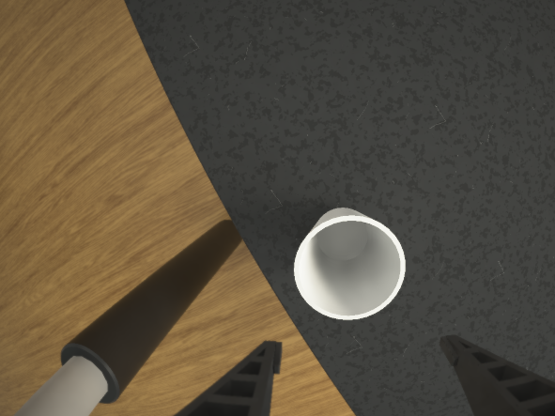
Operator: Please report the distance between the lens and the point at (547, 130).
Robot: Depth: 23.6 cm.
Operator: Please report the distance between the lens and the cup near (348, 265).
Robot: Depth: 26.8 cm.
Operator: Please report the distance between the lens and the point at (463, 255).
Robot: Depth: 26.8 cm.
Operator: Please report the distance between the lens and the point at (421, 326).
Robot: Depth: 28.5 cm.
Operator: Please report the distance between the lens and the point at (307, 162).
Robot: Depth: 27.2 cm.
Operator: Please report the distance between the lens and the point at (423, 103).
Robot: Depth: 25.0 cm.
